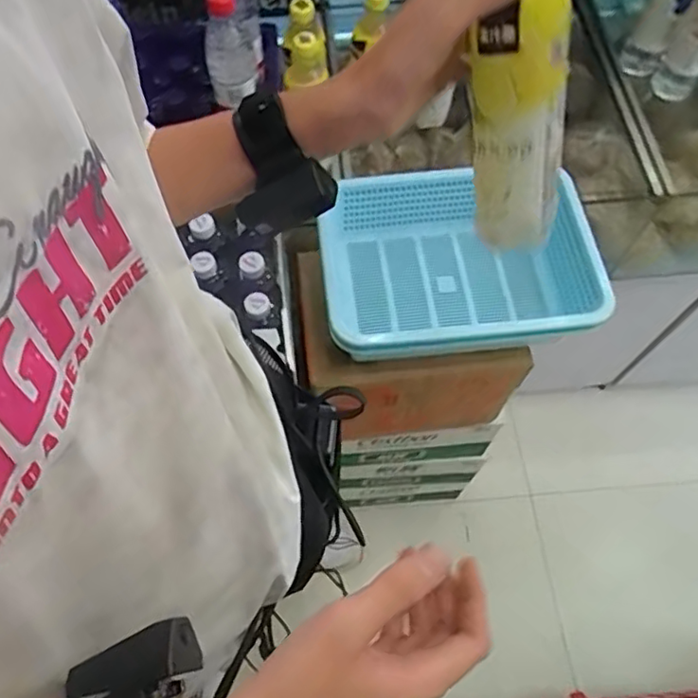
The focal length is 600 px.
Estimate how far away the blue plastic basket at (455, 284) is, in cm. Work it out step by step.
Edge pixels: (322, 277), (598, 248)
True span: about 38.9 cm
Span in pixels = sqrt((598 - 322)^2 + (277 - 248)^2) = 278 px
Distance = focal length * true span / span in pixels = 600 * 38.9 / 278 = 84.0 cm
